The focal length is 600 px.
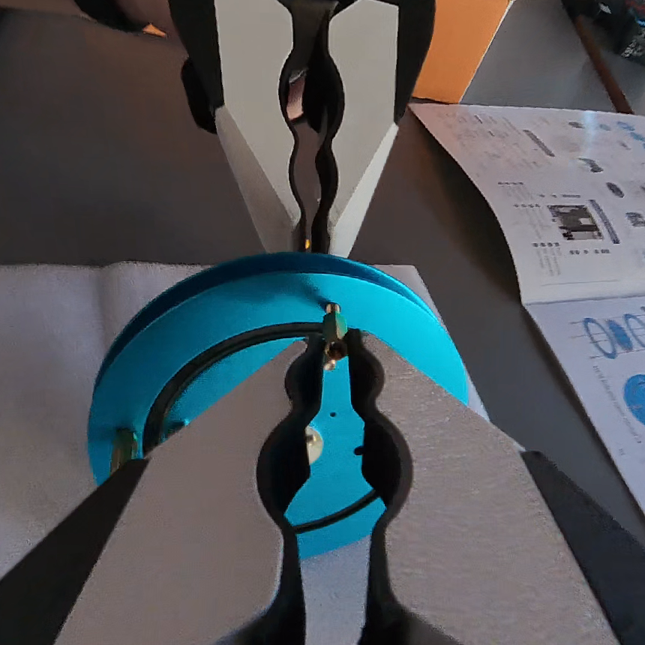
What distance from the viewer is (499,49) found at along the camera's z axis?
2.009 feet

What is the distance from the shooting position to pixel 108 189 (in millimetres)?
339

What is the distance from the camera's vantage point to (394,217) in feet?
1.289

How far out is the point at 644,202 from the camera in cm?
45.4

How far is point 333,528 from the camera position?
19.9 cm

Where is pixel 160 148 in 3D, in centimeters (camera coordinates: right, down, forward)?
(-9.3, -9.9, 37.4)

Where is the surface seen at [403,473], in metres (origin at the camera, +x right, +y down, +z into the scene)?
(0.013, 0.024, 0.090)

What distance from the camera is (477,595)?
0.227 feet

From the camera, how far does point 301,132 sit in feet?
1.435

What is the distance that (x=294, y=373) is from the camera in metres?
0.117

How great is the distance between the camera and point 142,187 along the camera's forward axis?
34.7 centimetres
